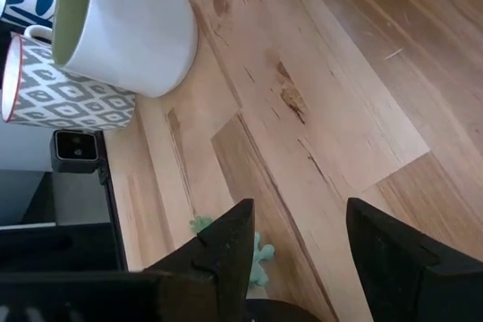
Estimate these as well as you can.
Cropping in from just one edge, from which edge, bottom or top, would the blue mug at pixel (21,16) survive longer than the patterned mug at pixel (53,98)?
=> Bottom.
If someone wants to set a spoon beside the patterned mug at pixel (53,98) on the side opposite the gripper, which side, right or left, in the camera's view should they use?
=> Left.
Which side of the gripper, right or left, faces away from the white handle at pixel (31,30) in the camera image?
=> Right.
